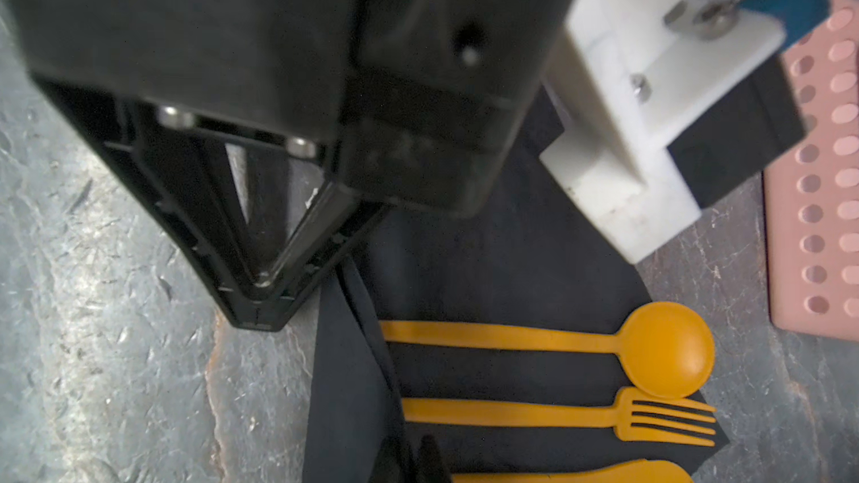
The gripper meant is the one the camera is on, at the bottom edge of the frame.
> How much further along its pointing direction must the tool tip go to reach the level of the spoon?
0.070 m.
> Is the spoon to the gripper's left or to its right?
Right.
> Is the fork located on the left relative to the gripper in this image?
No.
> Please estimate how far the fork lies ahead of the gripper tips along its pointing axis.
0.063 m.
